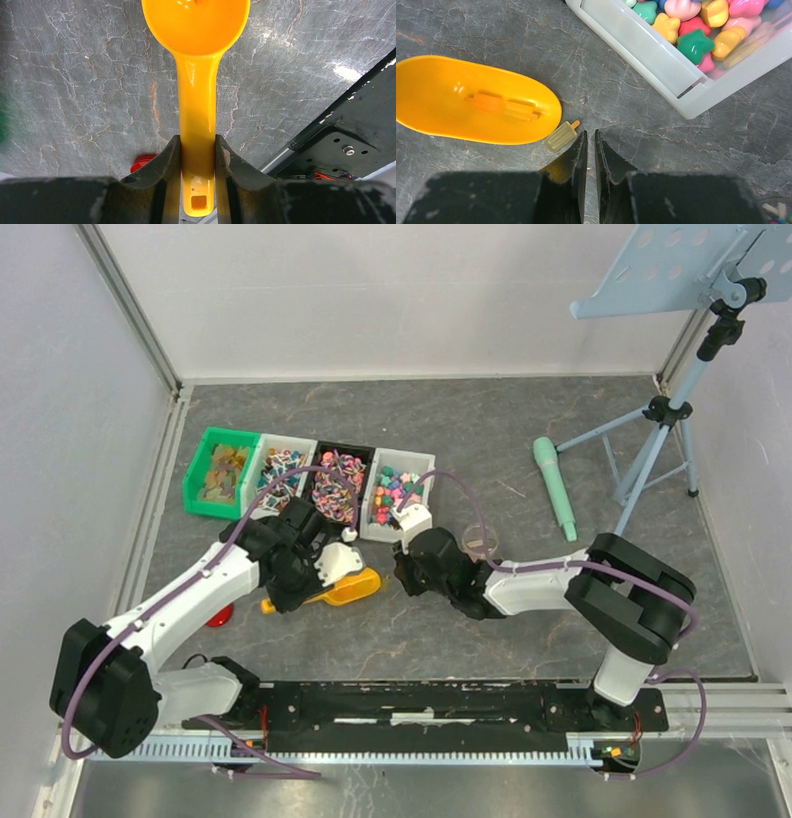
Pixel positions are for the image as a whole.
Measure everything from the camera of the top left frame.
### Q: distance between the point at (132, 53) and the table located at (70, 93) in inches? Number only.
3.6

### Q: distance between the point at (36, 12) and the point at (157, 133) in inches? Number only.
6.1

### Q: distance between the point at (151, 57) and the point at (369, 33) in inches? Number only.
6.8

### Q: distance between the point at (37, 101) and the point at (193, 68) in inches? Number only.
8.3

